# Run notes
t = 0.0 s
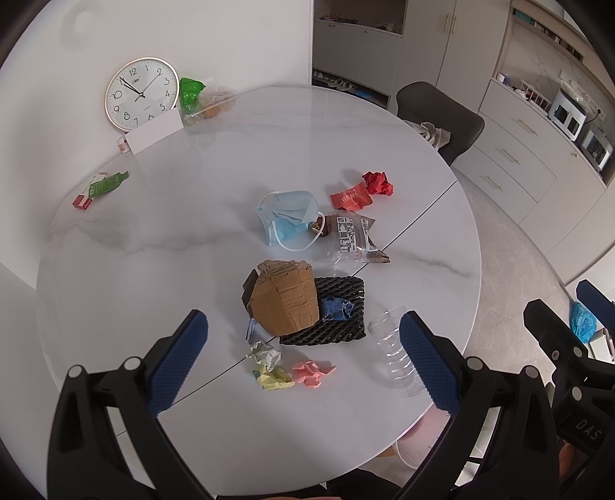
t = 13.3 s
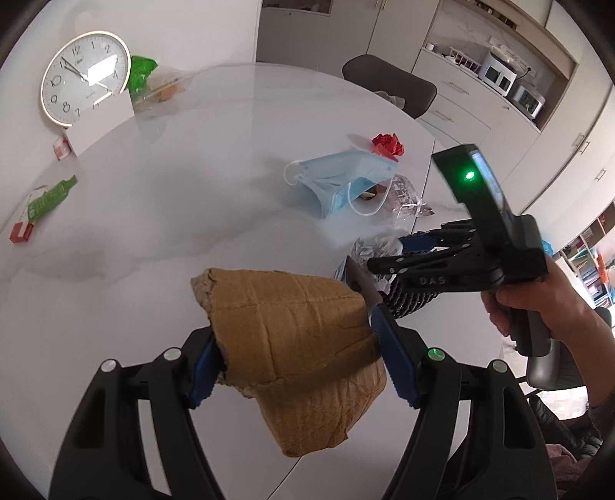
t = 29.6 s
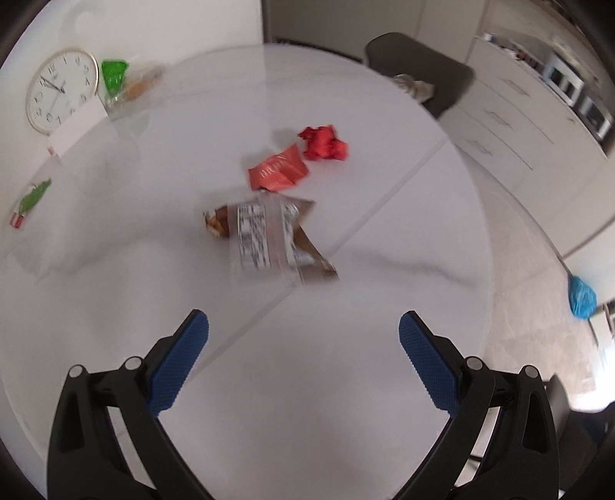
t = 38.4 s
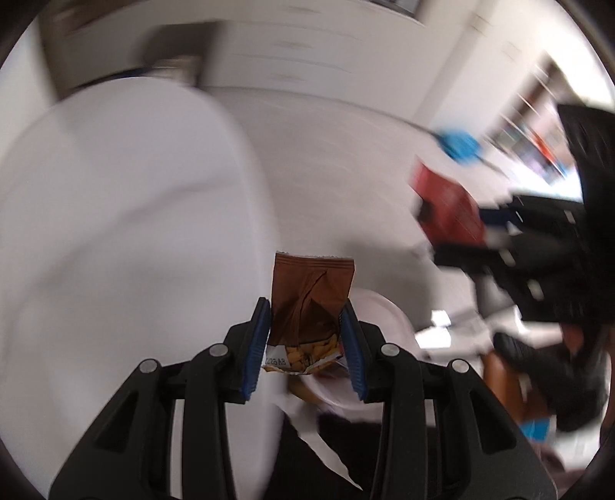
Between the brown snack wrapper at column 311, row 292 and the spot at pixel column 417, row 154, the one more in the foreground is the brown snack wrapper at column 311, row 292.
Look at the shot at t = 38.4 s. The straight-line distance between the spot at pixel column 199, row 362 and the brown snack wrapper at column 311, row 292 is 5.9 centimeters.
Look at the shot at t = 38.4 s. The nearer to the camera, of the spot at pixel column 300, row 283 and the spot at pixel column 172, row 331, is the spot at pixel column 300, row 283.
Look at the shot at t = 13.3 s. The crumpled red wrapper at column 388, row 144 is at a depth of 41.6 centimeters.
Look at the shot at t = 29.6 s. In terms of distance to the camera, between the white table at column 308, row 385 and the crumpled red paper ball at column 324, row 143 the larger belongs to the crumpled red paper ball.
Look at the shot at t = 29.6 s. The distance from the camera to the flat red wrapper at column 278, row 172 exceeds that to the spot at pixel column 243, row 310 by 4.5 centimeters.
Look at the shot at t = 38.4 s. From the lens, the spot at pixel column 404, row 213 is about 132.0 centimeters away.
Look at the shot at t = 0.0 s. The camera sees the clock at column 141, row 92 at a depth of 48.2 centimeters.
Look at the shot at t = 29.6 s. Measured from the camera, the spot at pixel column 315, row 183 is 28.9 centimeters away.
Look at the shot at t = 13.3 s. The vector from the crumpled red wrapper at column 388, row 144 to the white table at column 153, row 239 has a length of 44.3 centimeters.
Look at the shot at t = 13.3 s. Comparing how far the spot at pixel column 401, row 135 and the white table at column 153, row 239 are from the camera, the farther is the spot at pixel column 401, row 135.
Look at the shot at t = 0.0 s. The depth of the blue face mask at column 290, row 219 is 33.1 centimeters.
